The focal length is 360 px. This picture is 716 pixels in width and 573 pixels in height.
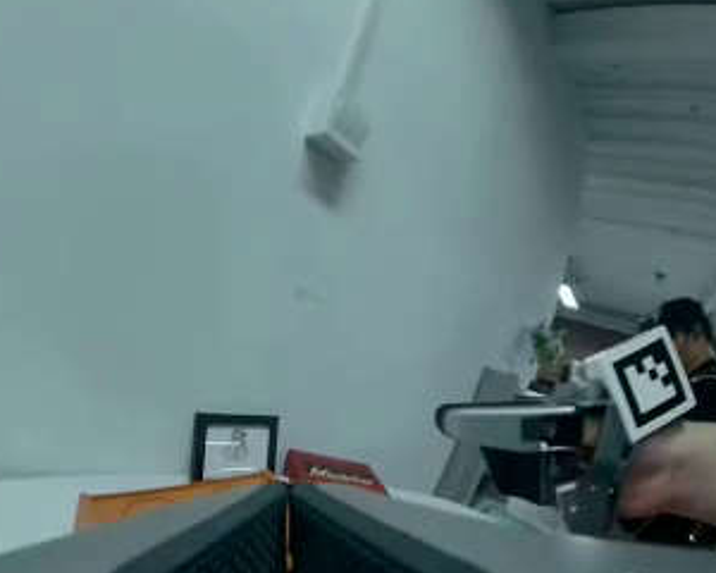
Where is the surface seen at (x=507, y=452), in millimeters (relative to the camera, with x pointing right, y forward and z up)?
(126, 278, -132)

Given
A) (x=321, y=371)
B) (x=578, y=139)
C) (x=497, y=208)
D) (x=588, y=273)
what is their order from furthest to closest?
(x=588, y=273), (x=578, y=139), (x=497, y=208), (x=321, y=371)

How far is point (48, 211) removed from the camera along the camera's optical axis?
28.7 centimetres

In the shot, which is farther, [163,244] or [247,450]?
[247,450]

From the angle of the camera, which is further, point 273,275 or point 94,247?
point 273,275

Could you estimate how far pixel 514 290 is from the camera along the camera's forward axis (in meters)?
1.39

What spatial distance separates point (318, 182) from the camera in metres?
0.56

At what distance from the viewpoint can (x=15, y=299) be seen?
0.27m

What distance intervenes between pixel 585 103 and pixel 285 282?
223.1 cm

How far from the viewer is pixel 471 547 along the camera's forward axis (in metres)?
0.07

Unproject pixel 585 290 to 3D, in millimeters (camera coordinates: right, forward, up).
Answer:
(3286, 5016, -15)

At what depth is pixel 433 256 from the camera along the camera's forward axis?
869 millimetres

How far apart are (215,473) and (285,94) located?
569 millimetres

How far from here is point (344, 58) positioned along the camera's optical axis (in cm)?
55.6

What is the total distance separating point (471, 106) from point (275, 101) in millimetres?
616

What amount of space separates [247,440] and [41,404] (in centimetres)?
30.9

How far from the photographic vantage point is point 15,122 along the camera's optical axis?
0.24 meters

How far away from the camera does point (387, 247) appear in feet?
2.39

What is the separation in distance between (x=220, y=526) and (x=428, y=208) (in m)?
0.80

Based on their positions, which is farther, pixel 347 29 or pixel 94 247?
pixel 347 29

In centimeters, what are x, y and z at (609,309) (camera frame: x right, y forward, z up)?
(383.5, 518.4, -28.8)

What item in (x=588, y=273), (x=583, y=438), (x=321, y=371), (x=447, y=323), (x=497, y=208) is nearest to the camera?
(x=583, y=438)

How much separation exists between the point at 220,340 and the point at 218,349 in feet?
0.05
